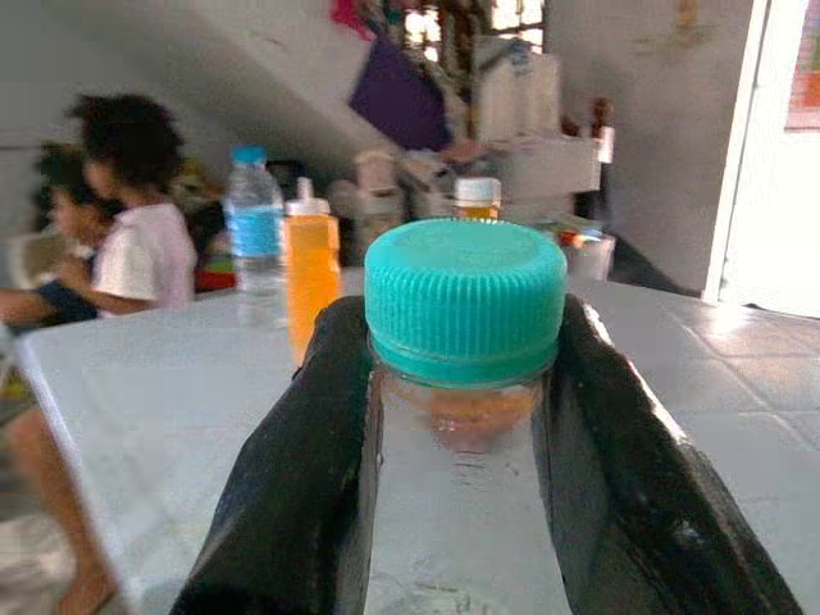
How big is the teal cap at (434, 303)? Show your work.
Physical size ~ 2.8 cm
Edge pixels: (364, 300), (563, 309)
Apparent size = sqrt((563 - 364)**2 + (309 - 300)**2) = 199 px
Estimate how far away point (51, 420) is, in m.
0.439
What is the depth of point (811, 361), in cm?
54.3
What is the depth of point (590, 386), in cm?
6.7
